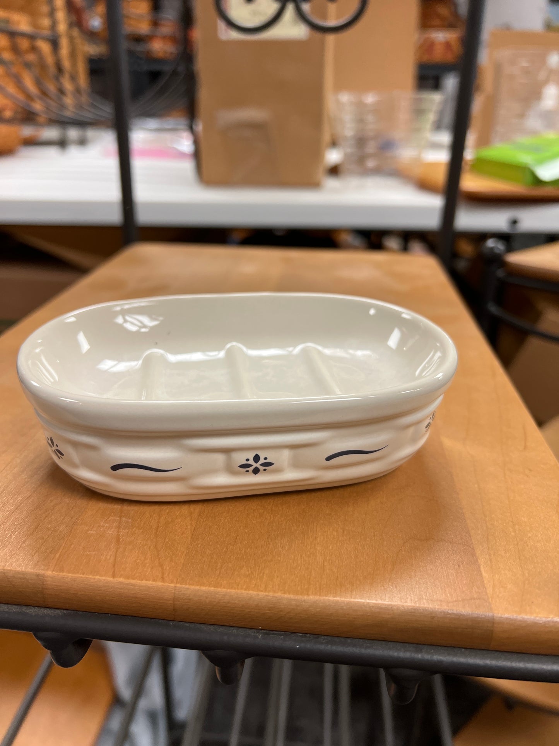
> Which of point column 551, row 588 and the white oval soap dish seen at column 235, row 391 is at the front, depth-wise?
Point column 551, row 588.
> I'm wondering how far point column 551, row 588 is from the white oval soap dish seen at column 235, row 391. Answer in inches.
~4.6 inches.
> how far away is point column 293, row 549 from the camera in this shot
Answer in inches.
~9.9 inches.
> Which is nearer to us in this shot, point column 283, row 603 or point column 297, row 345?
Point column 283, row 603.
